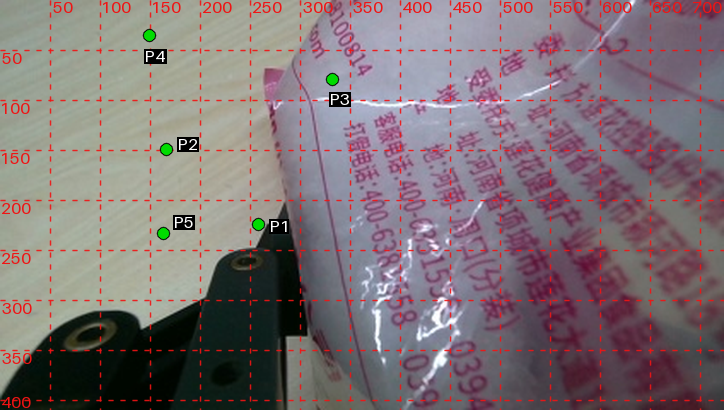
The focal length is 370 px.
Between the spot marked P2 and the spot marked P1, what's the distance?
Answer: 6.6 centimetres.
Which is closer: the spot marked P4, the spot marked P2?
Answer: The spot marked P2.
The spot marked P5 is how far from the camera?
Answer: 15.0 centimetres.
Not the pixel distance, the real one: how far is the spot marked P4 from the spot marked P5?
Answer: 14.2 centimetres.
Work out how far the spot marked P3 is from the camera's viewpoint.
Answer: 12.6 centimetres.
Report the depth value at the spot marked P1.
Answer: 14.8 centimetres.
